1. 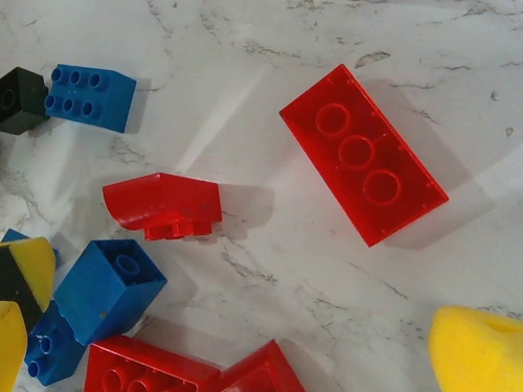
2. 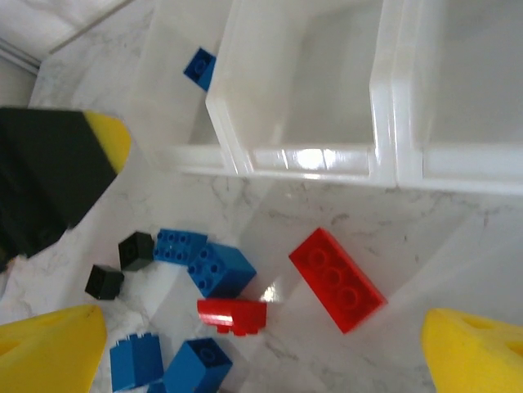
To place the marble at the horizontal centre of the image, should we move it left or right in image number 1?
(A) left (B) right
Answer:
(A) left
